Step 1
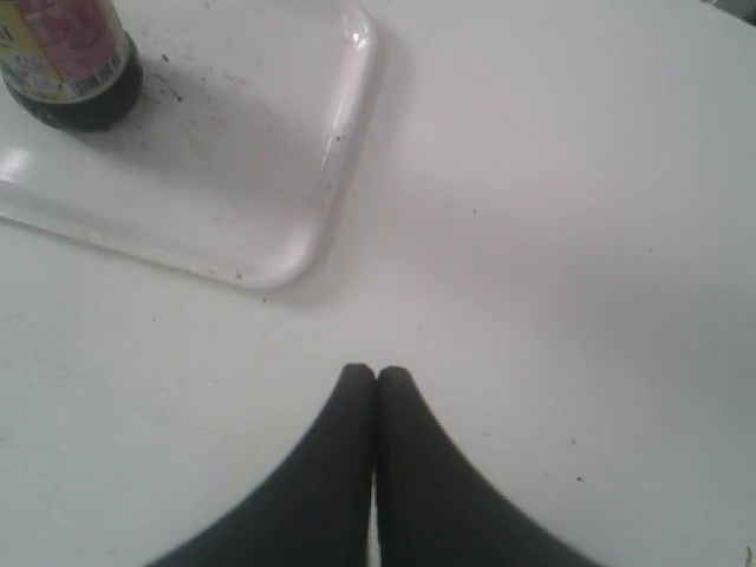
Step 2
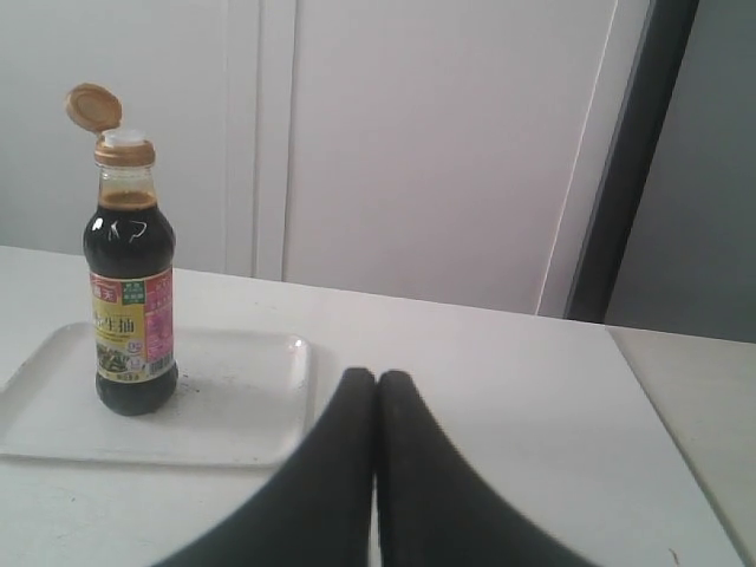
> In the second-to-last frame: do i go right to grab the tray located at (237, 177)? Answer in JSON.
{"answer": false}
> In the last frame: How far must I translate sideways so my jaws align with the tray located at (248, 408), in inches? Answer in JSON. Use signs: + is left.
{"left_in": 4.3}
